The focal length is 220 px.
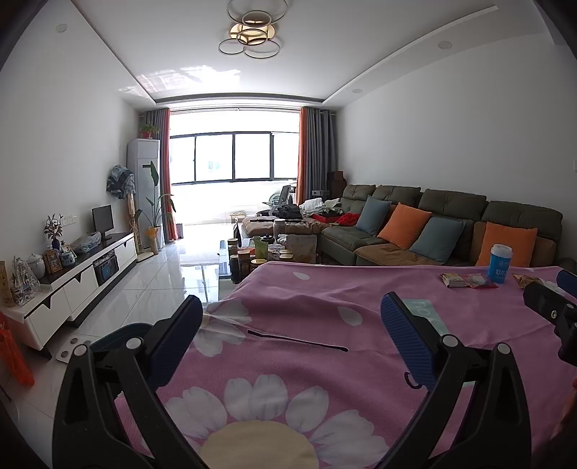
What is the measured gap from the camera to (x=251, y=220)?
2.87 m

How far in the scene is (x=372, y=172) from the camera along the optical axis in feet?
9.39

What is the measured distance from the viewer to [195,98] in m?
2.78

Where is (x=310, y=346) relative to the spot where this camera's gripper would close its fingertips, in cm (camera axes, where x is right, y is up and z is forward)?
(2.1, -9.2, 9.0)

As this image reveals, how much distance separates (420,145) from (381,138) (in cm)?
74.1

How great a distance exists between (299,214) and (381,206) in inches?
47.09

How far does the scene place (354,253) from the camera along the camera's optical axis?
5.980ft

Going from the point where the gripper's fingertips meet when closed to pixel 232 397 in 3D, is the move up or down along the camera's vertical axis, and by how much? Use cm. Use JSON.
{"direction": "down", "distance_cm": 10.7}

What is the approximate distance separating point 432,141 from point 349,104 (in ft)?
6.47

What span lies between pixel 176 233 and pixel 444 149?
12.890 ft

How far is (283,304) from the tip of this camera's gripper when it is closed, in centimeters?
17.1

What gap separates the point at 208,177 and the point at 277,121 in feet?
6.17

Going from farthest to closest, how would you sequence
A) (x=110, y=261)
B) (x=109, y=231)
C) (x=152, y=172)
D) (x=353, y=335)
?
(x=152, y=172)
(x=109, y=231)
(x=110, y=261)
(x=353, y=335)

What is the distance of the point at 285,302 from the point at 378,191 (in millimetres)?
2468

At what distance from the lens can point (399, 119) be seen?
2197 millimetres

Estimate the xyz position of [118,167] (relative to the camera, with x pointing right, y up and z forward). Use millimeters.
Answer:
(-2351, 879, 2226)

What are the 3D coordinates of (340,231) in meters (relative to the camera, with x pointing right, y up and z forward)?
(0.502, 0.003, 2.219)

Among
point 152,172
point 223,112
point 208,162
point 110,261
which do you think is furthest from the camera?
point 208,162

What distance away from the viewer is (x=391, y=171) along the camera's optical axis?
2.47m

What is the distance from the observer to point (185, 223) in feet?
13.75

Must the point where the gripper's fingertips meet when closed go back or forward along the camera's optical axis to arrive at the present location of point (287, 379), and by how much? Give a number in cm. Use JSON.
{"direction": "forward", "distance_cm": 4.2}

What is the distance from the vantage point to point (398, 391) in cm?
14.4

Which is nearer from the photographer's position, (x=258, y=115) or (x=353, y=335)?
(x=353, y=335)

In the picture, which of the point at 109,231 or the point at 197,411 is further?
the point at 109,231

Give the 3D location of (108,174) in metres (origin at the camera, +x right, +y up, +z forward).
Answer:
(-2.386, 0.757, 2.082)

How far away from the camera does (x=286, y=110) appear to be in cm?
354.5
